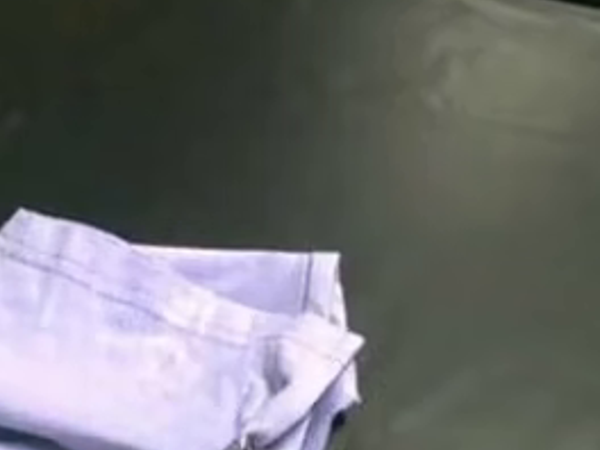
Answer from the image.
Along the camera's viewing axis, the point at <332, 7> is 492mm out.
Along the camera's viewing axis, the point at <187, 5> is 474mm out.
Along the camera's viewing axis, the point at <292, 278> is 301mm out.
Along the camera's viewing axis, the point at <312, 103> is 414mm out.
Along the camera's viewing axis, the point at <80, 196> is 339mm out.
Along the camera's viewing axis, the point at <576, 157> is 408mm out.
